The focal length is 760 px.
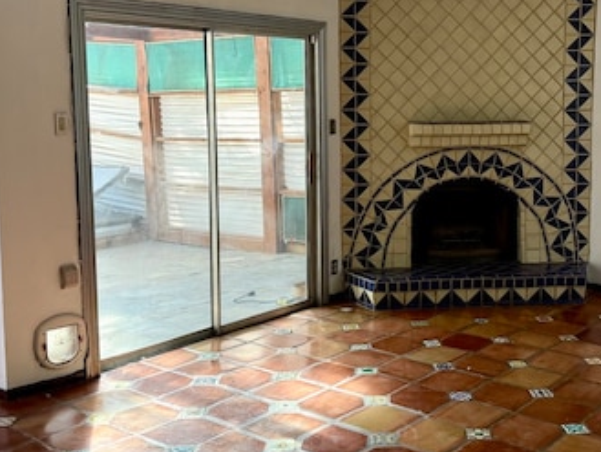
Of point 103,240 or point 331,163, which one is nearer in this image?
point 103,240

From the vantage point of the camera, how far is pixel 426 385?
389 centimetres

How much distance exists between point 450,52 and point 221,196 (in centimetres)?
200

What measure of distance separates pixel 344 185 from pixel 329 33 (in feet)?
3.52

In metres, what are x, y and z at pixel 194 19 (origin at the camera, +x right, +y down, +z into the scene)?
(-0.60, -1.19, 4.41)

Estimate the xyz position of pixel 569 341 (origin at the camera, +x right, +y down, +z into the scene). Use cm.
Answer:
(162, 70, 446)

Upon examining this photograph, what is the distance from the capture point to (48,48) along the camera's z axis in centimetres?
389

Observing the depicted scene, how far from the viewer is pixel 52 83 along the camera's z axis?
392 centimetres

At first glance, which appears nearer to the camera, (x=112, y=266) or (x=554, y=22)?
(x=112, y=266)

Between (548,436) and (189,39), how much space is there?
293 centimetres

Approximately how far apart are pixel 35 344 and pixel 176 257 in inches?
38.0

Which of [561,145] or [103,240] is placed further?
[561,145]

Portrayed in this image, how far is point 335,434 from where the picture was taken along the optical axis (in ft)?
11.1

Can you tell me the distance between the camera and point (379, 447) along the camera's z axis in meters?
3.26

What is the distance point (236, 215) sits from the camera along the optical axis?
490 cm

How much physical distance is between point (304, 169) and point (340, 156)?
0.33 meters

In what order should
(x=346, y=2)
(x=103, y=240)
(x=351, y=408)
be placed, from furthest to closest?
(x=346, y=2), (x=103, y=240), (x=351, y=408)

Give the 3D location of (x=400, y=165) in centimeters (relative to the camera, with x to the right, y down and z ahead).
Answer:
(74, -44, 549)

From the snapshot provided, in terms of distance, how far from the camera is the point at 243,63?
15.8 feet

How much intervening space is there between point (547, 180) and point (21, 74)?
3643 mm

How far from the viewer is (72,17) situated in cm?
393

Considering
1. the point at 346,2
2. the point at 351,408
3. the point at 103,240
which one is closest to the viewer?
the point at 351,408

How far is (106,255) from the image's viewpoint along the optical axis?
4.36m
